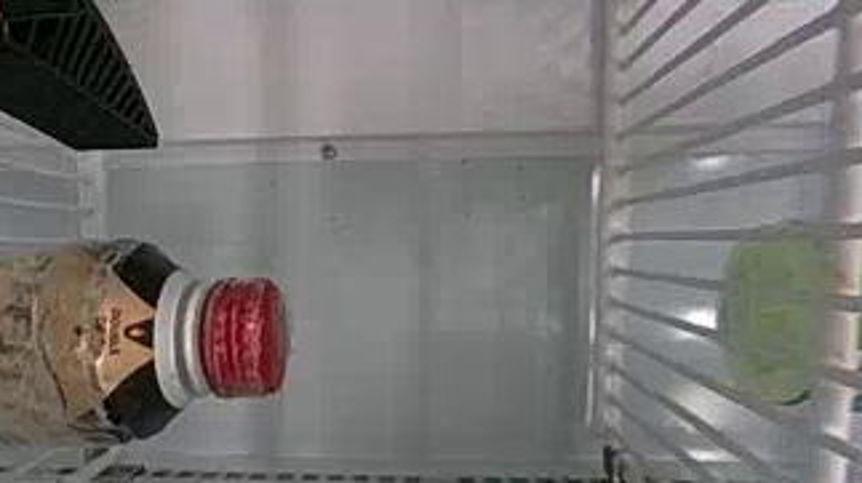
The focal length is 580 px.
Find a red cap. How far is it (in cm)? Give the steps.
Pixel: (246, 340)
Edges: (245, 281), (245, 396)
Apparent size = 396 − 281 = 115 px
True size ≈ 3.4 cm
Distance from the camera = focal length × true size / apparent size = 580 × 3.4 / 115 = 17.1 cm
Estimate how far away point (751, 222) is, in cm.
31.8
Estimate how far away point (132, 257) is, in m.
0.171
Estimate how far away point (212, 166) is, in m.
0.343
